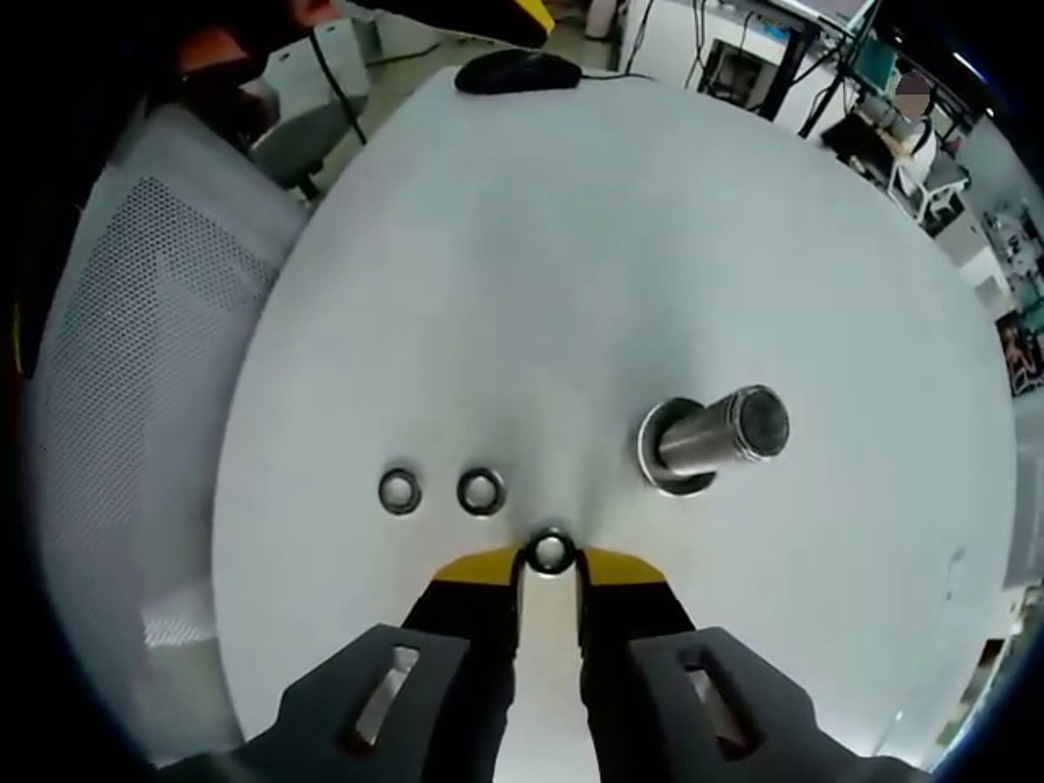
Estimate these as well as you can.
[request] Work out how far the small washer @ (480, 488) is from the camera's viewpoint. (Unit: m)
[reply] Its depth is about 0.130 m.
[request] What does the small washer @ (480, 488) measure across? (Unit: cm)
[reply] My estimate is 1.9 cm.
